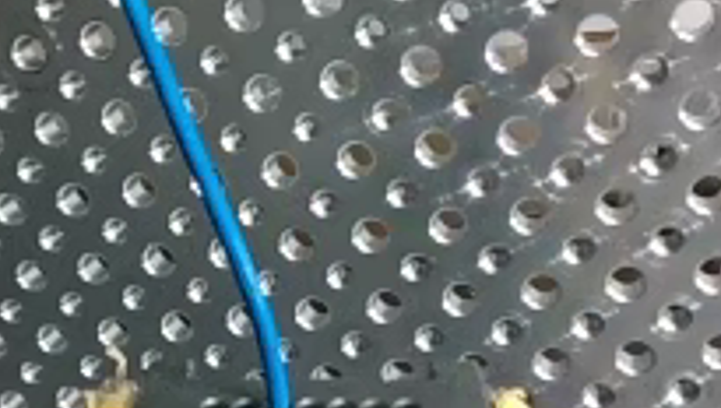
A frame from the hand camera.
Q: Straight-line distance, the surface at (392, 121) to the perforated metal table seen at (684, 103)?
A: 67 millimetres
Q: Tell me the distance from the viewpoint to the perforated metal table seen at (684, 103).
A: 246 millimetres
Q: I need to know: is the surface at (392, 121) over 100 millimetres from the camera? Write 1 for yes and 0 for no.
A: 1
